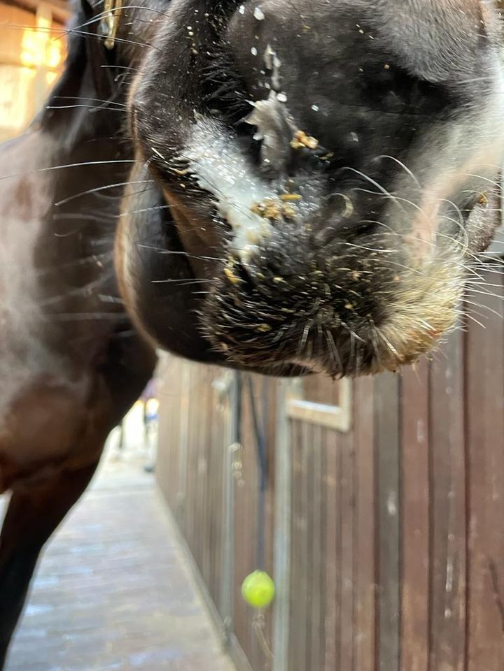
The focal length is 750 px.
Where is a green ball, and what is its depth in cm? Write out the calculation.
Position in the image: (258, 589)
Endpoints: (256, 571), (260, 607)
Size in pixels = √((260 - 256)² + (607 - 571)²) = 36 px
Physical size ≈ 6.5 cm
Depth = focal length × physical size / size in pixels = 750 × 6.5 / 36 = 135.4 cm
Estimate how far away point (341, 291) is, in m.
0.666
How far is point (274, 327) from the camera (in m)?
0.683
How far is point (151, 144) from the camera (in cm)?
67.2
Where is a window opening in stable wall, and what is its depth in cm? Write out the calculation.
Position in the image: (320, 401)
Endpoints: (286, 392), (351, 409)
Size in pixels = √((351 - 286)² + (409 - 392)²) = 67 px
Physical size ≈ 11.6 cm
Depth = focal length × physical size / size in pixels = 750 × 11.6 / 67 = 129.9 cm
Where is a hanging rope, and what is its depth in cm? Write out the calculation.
Position in the image: (261, 471)
Endpoints: (251, 376), (262, 570)
Size in pixels = √((262 - 251)² + (570 - 376)²) = 194 px
Physical size ≈ 38.0 cm
Depth = focal length × physical size / size in pixels = 750 × 38.0 / 194 = 146.9 cm
